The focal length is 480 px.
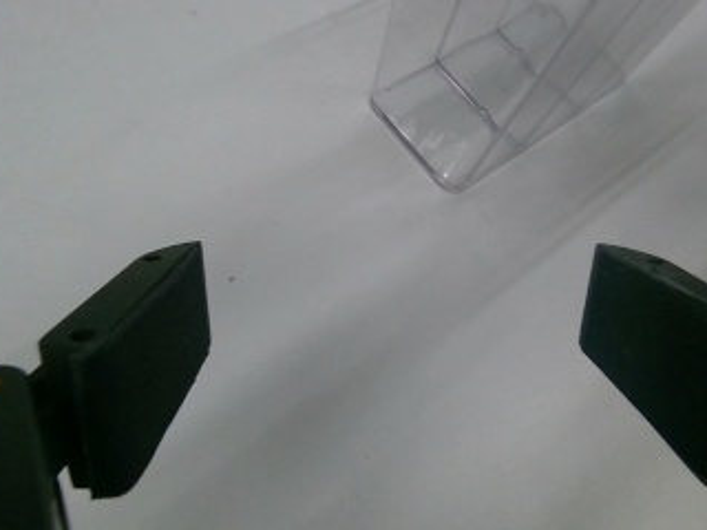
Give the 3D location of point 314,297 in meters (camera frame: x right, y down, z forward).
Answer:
(-0.014, 0.012, 0.176)

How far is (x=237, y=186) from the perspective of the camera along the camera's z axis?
188mm

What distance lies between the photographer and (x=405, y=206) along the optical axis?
196mm

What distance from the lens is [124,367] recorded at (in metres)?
0.07

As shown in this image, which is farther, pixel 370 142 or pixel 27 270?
pixel 370 142

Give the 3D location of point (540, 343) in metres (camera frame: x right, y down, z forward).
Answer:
(0.072, 0.030, 0.182)

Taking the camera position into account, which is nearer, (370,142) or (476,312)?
(476,312)

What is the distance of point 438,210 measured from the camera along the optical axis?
19.7 centimetres

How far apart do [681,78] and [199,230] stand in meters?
0.26

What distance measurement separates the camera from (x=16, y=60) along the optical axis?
0.637 ft

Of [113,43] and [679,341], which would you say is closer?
[679,341]

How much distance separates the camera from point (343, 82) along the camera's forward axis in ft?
0.70

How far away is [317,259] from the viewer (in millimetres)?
182

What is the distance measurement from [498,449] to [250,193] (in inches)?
5.17

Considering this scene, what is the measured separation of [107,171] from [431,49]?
0.15m

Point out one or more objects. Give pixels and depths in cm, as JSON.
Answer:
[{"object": "box", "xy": [493, 89], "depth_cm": 22.5}]

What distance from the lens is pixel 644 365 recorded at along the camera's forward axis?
0.09 meters

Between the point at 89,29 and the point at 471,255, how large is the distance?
18.6 centimetres
